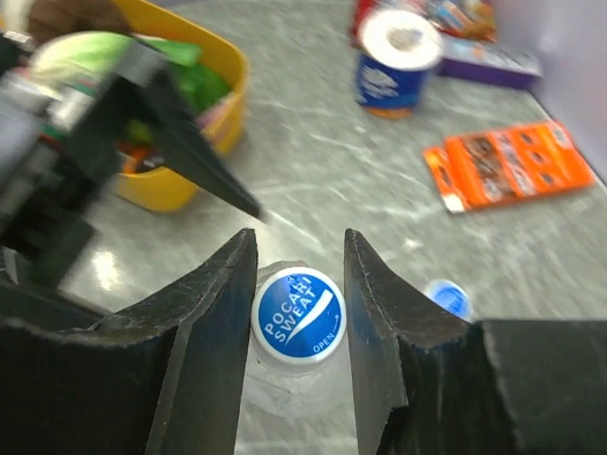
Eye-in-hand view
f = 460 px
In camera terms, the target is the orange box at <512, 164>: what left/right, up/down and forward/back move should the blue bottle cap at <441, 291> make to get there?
171mm to the right, 101mm up and 278mm forward
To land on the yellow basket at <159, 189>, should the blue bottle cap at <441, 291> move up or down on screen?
up
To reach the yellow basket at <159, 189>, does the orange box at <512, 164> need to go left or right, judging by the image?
left
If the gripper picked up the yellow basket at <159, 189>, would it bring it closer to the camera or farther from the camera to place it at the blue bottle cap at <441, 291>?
closer
